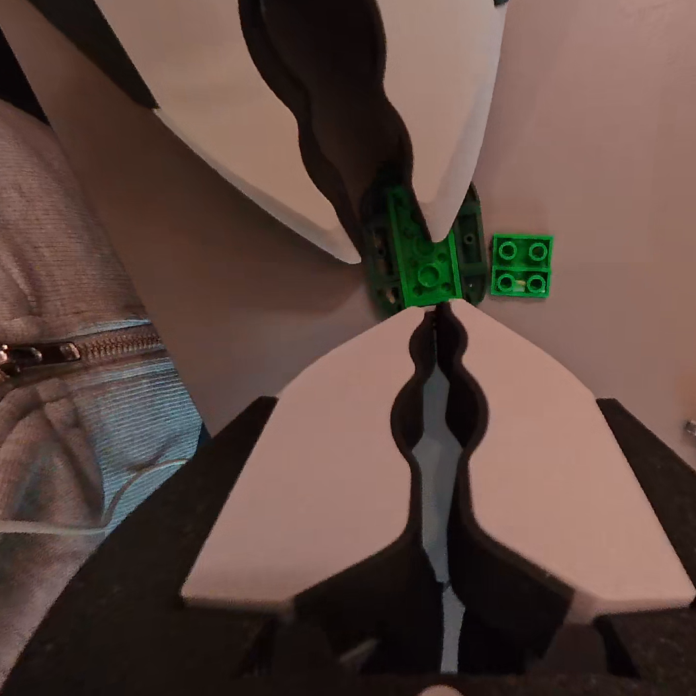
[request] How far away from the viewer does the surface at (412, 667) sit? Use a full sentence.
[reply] From where the picture was taken, the surface at (412, 667) is about 157 mm away.
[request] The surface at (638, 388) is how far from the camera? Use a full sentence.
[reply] In camera coordinates, the surface at (638, 388) has a depth of 137 mm.
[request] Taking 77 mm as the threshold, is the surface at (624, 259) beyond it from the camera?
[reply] yes
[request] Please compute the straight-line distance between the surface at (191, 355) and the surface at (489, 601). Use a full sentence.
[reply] A string stretched from the surface at (191, 355) to the surface at (489, 601) would measure 124 mm.
